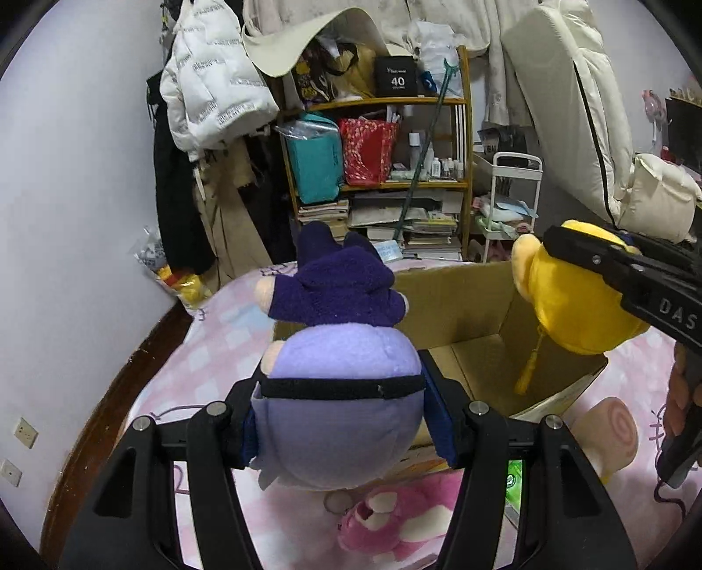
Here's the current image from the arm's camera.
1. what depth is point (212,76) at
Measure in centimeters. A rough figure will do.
49 cm
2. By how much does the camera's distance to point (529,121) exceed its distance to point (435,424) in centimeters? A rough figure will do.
72 cm
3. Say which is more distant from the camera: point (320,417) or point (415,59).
point (415,59)
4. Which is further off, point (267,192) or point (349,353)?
point (267,192)
